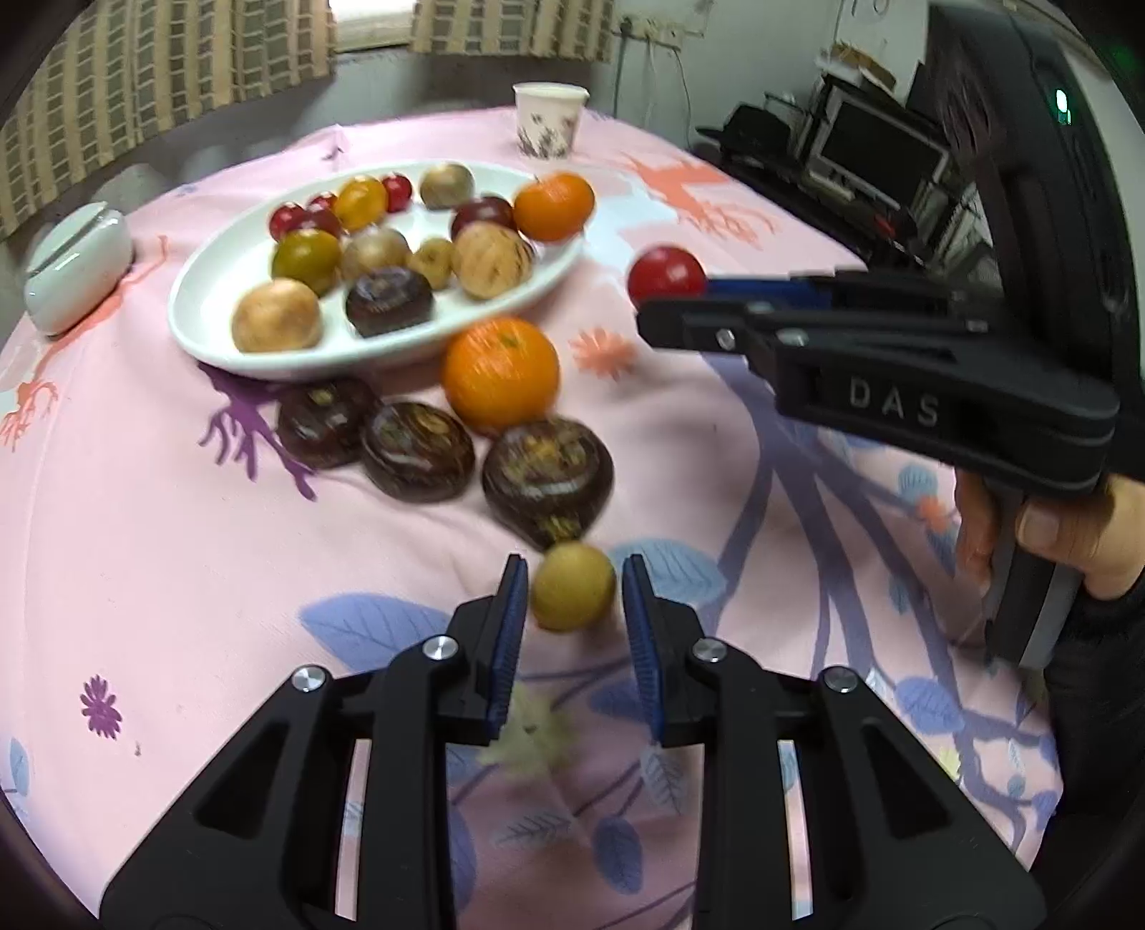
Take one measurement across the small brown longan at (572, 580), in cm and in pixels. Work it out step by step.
Actual size ≈ 2.8 cm
Edges: (572, 541), (572, 632)
Size in the image = 632 - 541 = 91 px
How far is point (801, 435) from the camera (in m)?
0.202
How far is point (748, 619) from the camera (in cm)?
14.0
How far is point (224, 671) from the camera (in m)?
0.101
